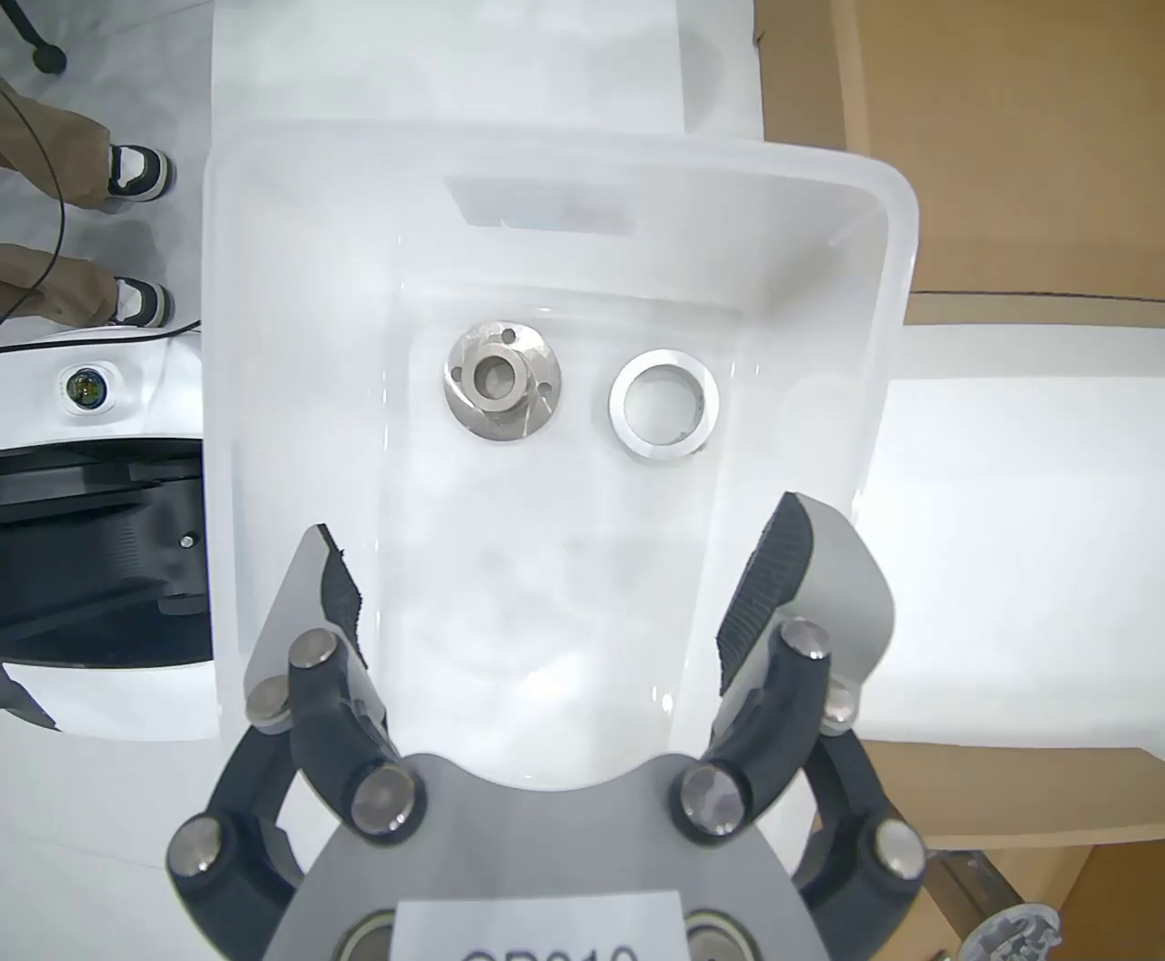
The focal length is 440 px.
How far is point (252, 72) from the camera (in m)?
0.206
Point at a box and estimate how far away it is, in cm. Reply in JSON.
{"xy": [997, 115], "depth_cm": 18.2}
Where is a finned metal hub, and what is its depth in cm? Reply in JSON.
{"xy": [503, 379], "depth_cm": 21.0}
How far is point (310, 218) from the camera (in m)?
0.145
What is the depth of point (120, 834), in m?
0.956
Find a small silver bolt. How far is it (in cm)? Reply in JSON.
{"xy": [196, 845], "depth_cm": 5.9}
